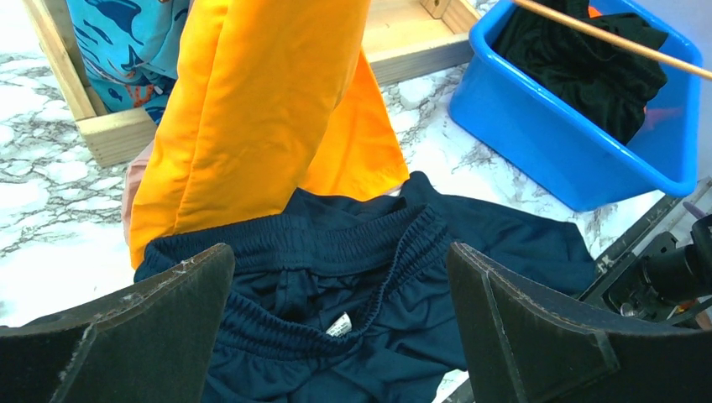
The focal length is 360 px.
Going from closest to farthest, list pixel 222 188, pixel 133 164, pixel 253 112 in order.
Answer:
pixel 253 112 < pixel 222 188 < pixel 133 164

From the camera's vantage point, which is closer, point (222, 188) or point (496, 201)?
point (222, 188)

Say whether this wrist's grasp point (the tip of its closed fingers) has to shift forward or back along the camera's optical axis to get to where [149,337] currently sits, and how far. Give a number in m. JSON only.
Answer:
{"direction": "back", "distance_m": 0.062}

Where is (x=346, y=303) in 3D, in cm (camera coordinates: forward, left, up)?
(32.2, 1.1, -8.7)

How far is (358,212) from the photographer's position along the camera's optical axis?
1.242ft

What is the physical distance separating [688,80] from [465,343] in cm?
65.9

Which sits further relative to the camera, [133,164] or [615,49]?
[615,49]

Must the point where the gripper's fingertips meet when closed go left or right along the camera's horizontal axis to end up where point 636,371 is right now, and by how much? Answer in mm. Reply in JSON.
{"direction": "right", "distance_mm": 48}

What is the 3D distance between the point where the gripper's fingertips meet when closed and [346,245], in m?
0.202

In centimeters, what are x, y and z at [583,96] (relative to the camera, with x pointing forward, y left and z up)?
(51.9, -32.5, 15.8)

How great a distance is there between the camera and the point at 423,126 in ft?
1.645

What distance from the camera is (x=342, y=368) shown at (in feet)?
0.995

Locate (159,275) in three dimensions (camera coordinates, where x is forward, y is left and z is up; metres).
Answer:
(0.105, 0.058, -0.020)

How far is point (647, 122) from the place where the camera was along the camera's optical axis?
55.7 cm

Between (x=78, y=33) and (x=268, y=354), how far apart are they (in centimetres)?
24.8

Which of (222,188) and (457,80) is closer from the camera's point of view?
(222,188)

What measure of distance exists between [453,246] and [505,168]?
410 millimetres

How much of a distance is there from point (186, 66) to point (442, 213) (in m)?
0.313

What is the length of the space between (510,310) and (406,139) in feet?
1.334

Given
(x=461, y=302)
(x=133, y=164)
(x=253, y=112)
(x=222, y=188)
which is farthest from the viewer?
(x=133, y=164)

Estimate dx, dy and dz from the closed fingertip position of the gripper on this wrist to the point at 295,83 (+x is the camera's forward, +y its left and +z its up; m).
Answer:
(0.063, 0.030, 0.090)

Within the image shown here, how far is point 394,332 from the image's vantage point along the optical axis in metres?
0.331

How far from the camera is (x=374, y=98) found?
0.398m

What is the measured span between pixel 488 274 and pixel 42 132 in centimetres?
42.5

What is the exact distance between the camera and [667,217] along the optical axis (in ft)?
1.881

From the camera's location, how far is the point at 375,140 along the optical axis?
16.17 inches

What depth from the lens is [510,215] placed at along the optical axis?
0.467 m
